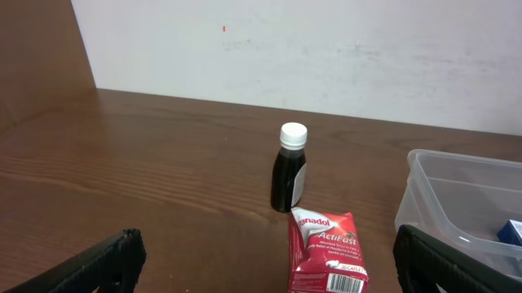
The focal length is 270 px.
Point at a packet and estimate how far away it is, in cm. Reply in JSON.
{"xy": [327, 264], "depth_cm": 23.7}
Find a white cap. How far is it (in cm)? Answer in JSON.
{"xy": [294, 131], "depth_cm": 29.5}
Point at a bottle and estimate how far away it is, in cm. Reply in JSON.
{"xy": [289, 172], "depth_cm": 31.1}
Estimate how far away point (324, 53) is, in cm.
54.6
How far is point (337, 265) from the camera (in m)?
0.237
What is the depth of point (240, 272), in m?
0.267
